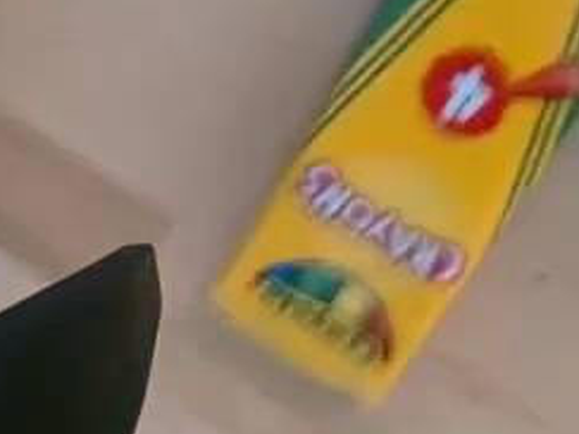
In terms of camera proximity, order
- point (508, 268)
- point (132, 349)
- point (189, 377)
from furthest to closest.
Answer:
point (189, 377)
point (508, 268)
point (132, 349)

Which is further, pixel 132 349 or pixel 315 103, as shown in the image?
pixel 315 103

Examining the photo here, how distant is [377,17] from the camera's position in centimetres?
13.6

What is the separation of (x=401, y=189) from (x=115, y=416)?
63 millimetres

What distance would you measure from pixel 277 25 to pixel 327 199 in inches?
1.33

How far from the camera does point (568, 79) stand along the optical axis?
12.3cm

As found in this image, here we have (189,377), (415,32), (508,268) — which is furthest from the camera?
(189,377)

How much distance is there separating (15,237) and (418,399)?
9.1 centimetres

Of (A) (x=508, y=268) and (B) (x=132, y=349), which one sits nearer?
(B) (x=132, y=349)

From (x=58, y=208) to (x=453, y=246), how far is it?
0.269 feet

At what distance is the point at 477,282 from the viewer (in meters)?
0.15

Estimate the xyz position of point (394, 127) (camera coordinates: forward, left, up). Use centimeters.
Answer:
(13.1, -1.8, 1.5)

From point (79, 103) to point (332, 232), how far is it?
0.189 ft

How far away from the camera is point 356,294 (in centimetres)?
14.4

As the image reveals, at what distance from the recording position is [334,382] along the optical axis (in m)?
0.15

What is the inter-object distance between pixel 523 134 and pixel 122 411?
77 millimetres

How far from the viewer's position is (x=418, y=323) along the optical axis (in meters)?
0.14

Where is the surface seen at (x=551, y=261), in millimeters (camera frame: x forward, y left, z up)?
(145, -50, -8)

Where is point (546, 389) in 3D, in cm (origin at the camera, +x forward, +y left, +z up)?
(15.4, -5.2, -3.4)

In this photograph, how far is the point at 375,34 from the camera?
0.421ft

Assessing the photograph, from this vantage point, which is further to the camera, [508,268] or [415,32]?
[508,268]

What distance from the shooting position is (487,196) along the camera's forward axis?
132mm

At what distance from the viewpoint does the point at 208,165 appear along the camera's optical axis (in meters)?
0.15
